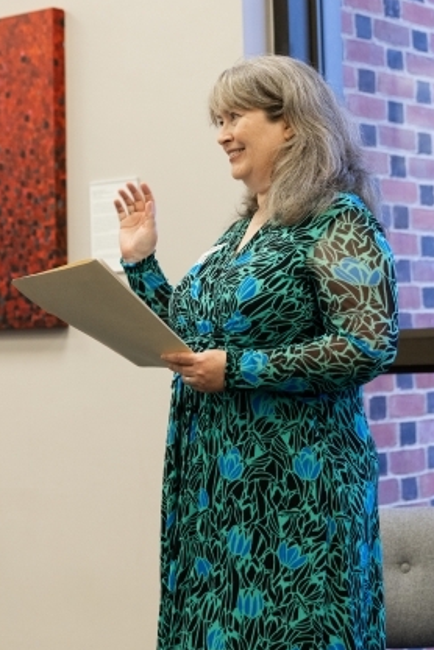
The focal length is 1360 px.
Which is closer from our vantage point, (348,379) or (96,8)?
(348,379)

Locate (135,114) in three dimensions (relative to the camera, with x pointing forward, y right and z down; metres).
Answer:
(3.92, -0.24, -0.61)

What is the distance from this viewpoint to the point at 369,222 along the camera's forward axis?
2390mm

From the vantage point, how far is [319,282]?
2.33 metres

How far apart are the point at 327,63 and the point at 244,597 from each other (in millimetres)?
1891

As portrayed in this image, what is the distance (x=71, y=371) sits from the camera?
4.04m

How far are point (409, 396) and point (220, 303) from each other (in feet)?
4.37

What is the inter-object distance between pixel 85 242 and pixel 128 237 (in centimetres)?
135

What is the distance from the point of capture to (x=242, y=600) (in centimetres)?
232

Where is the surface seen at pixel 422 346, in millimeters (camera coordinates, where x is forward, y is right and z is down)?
(3474, 522, 55)

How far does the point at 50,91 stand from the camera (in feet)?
13.2

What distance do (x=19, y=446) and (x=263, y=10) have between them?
1497mm

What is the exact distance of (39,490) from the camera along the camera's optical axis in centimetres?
410

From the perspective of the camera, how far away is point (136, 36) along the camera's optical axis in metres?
3.91

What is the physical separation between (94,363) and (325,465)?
1.75m

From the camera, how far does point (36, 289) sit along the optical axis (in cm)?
235

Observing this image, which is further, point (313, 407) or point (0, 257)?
point (0, 257)

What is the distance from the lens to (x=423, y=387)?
11.7 feet

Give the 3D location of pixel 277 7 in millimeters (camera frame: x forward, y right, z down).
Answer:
(3741, 167, -881)

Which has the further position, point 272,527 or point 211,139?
point 211,139

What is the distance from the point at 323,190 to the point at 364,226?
11 cm
